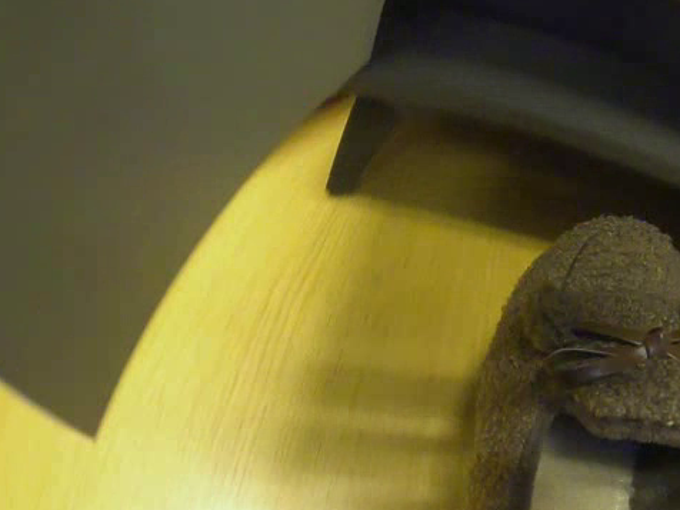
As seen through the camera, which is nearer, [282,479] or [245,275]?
[282,479]

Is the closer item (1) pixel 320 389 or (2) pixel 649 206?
(1) pixel 320 389

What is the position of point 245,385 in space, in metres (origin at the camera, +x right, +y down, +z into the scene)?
(-0.051, 0.071, 0.222)

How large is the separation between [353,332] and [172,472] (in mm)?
126

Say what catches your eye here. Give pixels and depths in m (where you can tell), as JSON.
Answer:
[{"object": "fuzzy brown shoe", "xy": [607, 406]}, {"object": "open cabinet", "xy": [657, 49]}, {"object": "wood floor", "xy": [257, 406], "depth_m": 0.214}]

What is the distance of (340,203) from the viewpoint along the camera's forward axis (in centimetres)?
31.3

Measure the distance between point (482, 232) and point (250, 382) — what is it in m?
0.183

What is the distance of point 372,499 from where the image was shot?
17.9 centimetres

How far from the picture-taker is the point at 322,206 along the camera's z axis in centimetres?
31.1

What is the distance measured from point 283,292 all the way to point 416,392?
99 mm

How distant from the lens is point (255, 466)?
0.192m

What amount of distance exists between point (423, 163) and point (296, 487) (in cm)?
27.1

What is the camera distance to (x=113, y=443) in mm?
200

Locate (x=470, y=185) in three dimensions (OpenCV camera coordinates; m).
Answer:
(0.094, -0.062, 0.333)

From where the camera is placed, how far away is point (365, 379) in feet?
0.730

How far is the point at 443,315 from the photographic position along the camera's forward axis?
0.250 metres

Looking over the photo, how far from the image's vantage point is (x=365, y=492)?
18.2 cm

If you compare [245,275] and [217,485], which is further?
[245,275]
